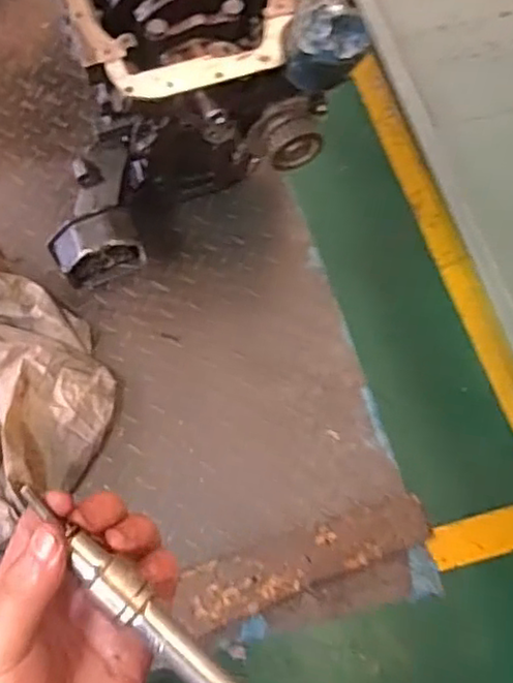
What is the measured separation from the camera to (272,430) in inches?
31.21

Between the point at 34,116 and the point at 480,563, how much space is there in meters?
1.20

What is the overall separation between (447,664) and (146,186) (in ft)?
3.78

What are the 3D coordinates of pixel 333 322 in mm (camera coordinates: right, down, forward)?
(92, -23, 842)

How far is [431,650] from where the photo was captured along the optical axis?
1.41 m

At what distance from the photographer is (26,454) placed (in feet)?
2.35

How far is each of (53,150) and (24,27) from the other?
225mm

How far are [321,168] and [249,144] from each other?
3.112ft

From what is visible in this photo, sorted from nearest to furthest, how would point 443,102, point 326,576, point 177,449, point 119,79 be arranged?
point 119,79, point 326,576, point 177,449, point 443,102

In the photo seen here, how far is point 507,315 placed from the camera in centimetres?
158.1

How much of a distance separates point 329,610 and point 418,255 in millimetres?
1130

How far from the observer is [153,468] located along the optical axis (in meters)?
0.76

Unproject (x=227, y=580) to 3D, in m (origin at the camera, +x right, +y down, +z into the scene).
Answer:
(-0.033, 0.248, 0.686)

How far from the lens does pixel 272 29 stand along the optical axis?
654 mm

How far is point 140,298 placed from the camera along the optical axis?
832mm

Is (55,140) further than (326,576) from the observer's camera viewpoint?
Yes

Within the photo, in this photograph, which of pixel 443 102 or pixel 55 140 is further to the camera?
pixel 443 102

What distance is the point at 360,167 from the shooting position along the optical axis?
1735 millimetres

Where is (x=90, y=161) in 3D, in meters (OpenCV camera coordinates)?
(-0.190, -0.204, 0.740)

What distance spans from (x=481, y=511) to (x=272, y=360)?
91.0 centimetres

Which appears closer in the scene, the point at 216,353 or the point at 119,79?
the point at 119,79

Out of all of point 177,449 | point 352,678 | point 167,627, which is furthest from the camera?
point 352,678

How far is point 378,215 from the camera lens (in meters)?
1.74
